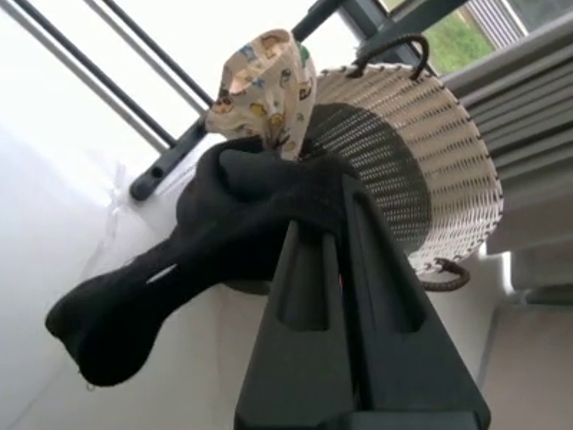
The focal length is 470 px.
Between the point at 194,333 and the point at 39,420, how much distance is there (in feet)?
0.942

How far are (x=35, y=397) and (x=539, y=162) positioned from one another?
118.0 centimetres

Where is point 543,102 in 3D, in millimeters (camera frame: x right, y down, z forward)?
(591, -258, 1037)

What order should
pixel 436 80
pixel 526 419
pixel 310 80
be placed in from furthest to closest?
pixel 526 419
pixel 436 80
pixel 310 80

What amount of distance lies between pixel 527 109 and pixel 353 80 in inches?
23.17

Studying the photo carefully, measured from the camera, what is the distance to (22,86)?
0.821m

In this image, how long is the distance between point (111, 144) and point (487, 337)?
1172mm

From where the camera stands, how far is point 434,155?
2.889 feet

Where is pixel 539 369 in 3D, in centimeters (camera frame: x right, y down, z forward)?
(68.2, 41.4, 123.7)

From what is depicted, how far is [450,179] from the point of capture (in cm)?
88.6

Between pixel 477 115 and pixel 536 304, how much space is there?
24.97 inches

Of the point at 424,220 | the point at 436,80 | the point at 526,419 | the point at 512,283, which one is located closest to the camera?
the point at 436,80

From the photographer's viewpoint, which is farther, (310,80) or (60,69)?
(60,69)

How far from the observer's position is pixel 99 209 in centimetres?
86.1

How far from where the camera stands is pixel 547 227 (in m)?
1.284

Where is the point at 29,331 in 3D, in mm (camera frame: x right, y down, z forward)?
(-418, 190, 764)

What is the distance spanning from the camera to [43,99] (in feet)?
2.753

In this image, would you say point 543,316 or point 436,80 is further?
point 543,316

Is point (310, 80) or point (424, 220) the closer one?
point (310, 80)

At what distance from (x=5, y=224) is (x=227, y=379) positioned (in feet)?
1.607

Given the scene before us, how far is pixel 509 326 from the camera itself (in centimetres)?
137.3

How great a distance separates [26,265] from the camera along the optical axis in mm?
778

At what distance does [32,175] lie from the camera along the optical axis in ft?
2.648
